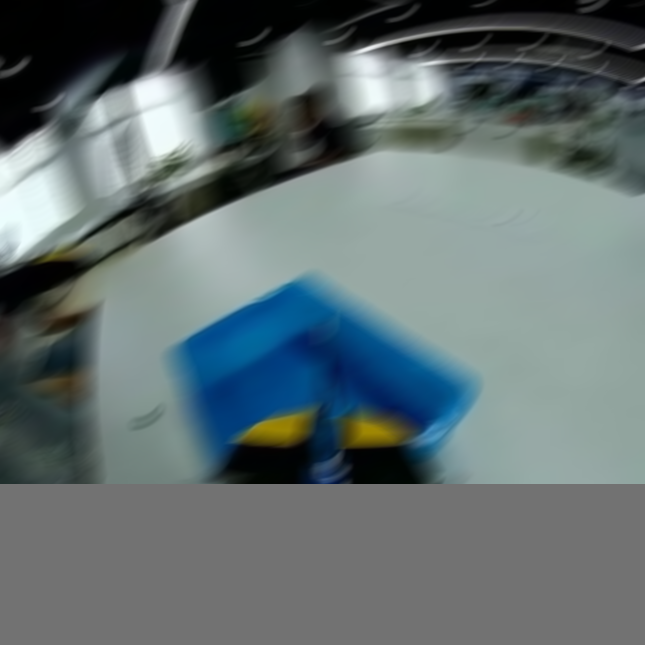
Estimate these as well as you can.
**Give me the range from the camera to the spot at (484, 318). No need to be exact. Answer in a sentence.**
Measured from the camera, the spot at (484, 318) is 9 inches away.

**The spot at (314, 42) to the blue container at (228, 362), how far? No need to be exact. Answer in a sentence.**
Taking depth into account, the spot at (314, 42) and the blue container at (228, 362) are 171 inches apart.

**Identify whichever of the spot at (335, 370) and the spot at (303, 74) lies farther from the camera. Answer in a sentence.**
Looking at the spot at (335, 370) and the spot at (303, 74), the one further back is the spot at (303, 74).

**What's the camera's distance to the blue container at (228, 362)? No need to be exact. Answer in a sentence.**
Seen from the camera, the blue container at (228, 362) lies at a depth of 8 inches.

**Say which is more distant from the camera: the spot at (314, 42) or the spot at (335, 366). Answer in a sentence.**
Between the spot at (314, 42) and the spot at (335, 366), the more distant from the lens is the spot at (314, 42).

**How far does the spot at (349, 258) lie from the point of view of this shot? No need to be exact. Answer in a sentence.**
The spot at (349, 258) has a depth from the camera of 14 inches.

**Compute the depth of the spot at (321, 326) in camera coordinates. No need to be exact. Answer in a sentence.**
In this image, the depth of the spot at (321, 326) is roughly 9 inches.

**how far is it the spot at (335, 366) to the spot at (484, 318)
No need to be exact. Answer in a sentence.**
The spot at (484, 318) lies at a distance from the spot at (335, 366) of about 5 inches.

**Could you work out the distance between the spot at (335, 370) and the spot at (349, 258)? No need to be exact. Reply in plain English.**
Straight-line distance, the spot at (335, 370) to the spot at (349, 258): 7 inches.

